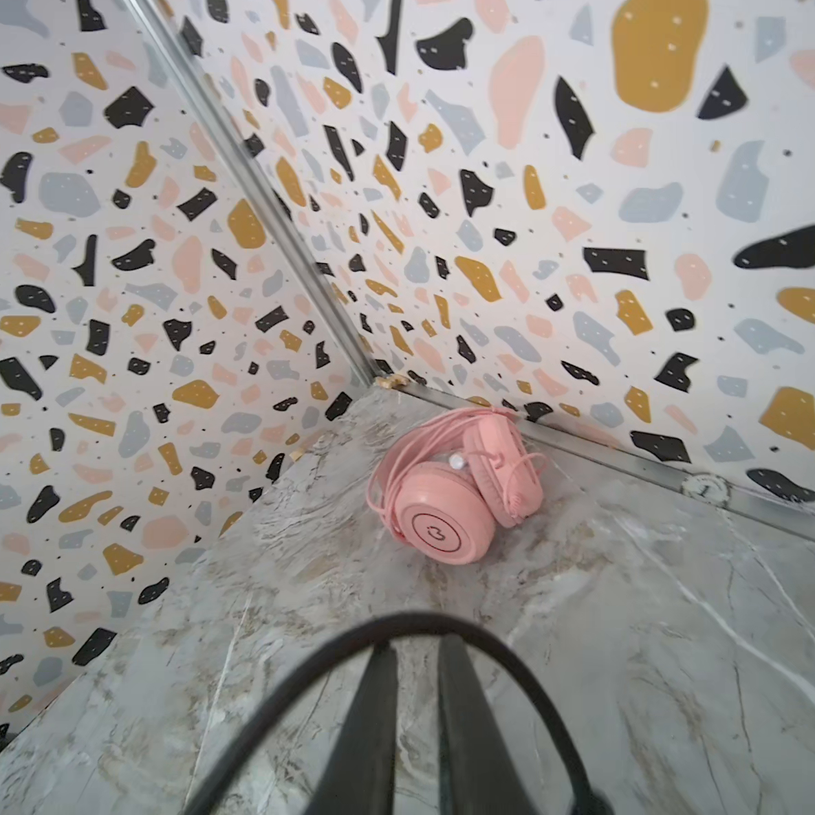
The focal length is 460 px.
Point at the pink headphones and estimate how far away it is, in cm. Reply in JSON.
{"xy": [439, 507], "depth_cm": 41.6}
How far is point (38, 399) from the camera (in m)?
0.606
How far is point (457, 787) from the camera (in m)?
0.061
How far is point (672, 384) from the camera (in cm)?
40.3
